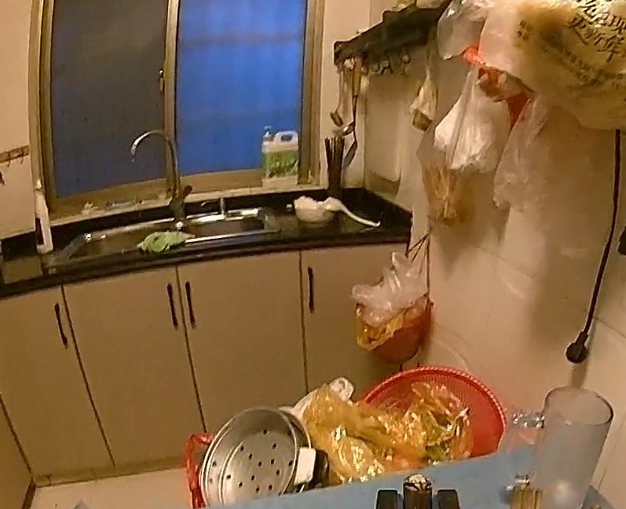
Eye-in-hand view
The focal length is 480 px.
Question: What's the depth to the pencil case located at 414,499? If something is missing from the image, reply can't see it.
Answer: can't see it

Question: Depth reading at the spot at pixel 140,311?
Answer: About 138 cm.

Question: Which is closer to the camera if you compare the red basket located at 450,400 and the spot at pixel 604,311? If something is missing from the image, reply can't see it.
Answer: The closer one is the spot at pixel 604,311.

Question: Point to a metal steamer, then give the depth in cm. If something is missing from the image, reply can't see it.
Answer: 254,459, 87 cm

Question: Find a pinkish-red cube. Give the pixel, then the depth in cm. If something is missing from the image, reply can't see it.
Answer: can't see it

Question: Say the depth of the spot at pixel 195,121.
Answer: Approximately 188 cm.

